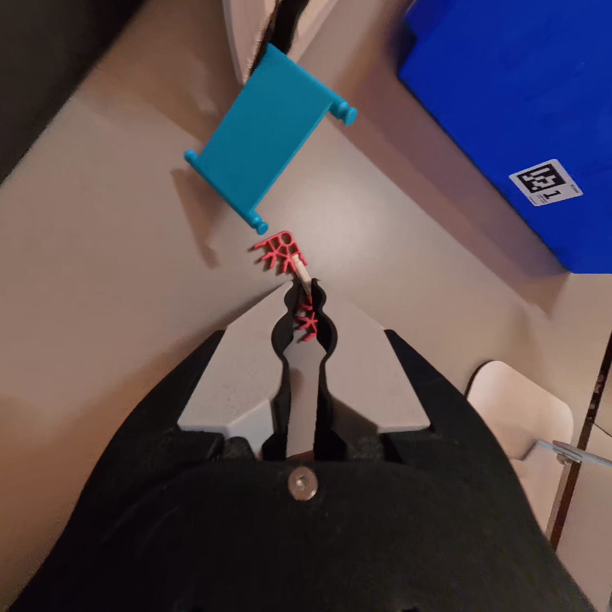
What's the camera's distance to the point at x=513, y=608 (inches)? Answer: 1.4 inches
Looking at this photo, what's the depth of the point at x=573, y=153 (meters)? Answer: 0.164 meters
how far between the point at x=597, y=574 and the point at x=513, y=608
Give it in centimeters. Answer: 49.7 centimeters
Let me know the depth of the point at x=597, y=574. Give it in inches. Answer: 12.0 inches
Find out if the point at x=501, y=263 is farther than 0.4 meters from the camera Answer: no
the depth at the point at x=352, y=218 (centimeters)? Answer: 16.9 centimeters
